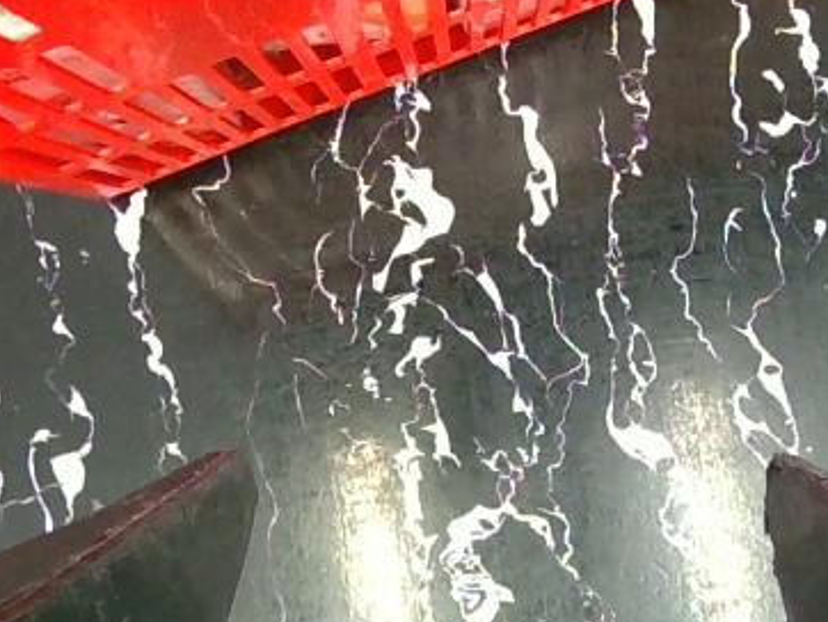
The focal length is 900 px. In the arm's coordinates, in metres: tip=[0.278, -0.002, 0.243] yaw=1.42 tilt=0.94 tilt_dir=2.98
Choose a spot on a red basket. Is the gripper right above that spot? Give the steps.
Red basket: at (239, 1)
Spot straight below the gripper: (499, 437)
Gap right in the picture ≈ -0.073 m
Gap up in the picture ≈ 0.120 m
Picture right, in the arm's axes = (cos(yaw), sin(yaw)) = (cos(1.42), sin(1.42)) = (0.150, 0.989)
Picture up, in the arm's axes = (-sin(yaw), cos(yaw)) = (-0.989, 0.150)
Move = gap right * picture right + gap up * picture up = -0.073 * (0.150, 0.989) + 0.120 * (-0.989, 0.150) = (-0.130, -0.054) m
New position = tip + move = (0.278, -0.002) + (-0.130, -0.054) = (0.148, -0.056) m
Distance to move = sqrt((-0.130)^2 + (-0.054)^2) = 0.141 m
Lined up (within 0.02 m)? 0.141 >= 0.02, so no
